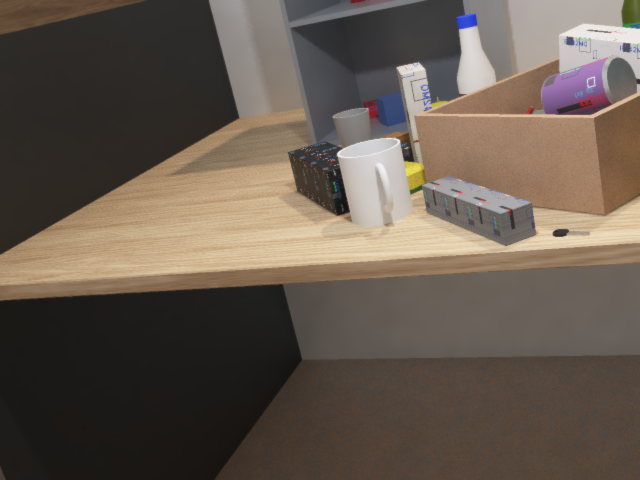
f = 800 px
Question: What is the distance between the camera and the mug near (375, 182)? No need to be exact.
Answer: Roughly 1104 millimetres

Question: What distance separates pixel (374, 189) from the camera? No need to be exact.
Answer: Roughly 1108 millimetres

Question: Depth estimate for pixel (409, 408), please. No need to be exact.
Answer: Roughly 2122 millimetres

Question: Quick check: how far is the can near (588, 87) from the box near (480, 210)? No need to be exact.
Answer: Roughly 255 millimetres

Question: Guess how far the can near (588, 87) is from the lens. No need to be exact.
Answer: Roughly 1076 millimetres

